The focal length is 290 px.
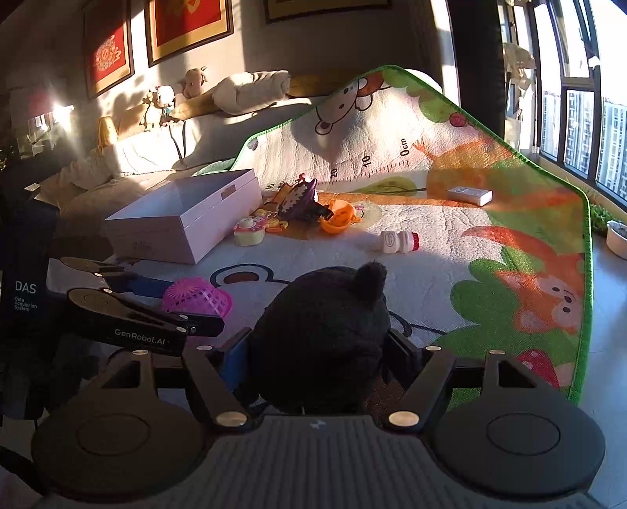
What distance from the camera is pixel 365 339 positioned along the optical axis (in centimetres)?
10.4

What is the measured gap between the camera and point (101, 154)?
1.641m

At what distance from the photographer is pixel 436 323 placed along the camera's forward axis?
232 mm

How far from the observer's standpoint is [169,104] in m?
1.443

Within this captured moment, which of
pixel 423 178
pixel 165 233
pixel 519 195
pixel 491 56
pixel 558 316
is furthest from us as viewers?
pixel 491 56

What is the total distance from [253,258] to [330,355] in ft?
0.896

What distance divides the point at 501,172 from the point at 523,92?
3.496m

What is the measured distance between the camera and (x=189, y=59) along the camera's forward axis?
1389mm

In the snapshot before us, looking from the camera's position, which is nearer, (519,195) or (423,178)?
(519,195)

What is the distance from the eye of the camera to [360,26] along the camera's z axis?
1.118 metres

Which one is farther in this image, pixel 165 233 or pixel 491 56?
pixel 491 56

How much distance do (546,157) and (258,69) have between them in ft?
10.404

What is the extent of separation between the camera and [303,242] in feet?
1.234

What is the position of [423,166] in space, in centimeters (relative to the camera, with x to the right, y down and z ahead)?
(23.8, -22.2, 61.0)

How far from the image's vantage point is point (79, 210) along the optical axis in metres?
1.169

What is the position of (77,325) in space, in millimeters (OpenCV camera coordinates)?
(-146, 37, 128)

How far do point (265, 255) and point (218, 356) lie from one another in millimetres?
271
